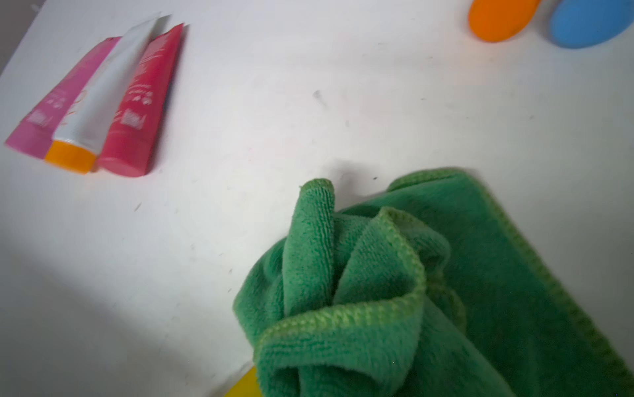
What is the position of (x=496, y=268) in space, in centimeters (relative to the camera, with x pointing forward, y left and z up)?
(8.4, -6.9, -2.5)

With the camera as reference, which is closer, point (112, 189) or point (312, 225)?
point (312, 225)

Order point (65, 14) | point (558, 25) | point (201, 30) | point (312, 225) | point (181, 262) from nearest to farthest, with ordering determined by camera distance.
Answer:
point (312, 225), point (558, 25), point (181, 262), point (201, 30), point (65, 14)

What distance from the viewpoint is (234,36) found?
15.8 cm

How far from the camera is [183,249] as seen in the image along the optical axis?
14.4 centimetres

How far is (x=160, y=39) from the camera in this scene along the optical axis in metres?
0.18

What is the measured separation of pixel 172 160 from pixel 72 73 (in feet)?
0.56

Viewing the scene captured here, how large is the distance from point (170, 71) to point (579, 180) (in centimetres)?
25.1

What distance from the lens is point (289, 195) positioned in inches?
4.97

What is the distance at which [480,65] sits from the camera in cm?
10.5

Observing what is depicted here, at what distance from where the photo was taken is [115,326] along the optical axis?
15.3 centimetres

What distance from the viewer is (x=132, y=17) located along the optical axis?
9.52 inches

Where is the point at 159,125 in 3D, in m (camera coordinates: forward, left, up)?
(0.168, 0.119, 0.051)

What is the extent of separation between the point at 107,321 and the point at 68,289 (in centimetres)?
5.2

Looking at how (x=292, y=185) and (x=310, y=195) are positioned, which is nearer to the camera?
(x=310, y=195)

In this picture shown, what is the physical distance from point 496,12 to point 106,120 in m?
0.26

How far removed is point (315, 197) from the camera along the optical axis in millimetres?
77

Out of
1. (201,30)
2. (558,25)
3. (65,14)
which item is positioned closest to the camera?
(558,25)

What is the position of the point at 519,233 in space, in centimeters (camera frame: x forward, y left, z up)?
(8.9, -8.1, -1.3)

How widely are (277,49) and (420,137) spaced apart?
10.5cm

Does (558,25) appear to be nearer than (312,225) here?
No

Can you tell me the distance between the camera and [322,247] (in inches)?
2.77

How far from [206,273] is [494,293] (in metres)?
0.14
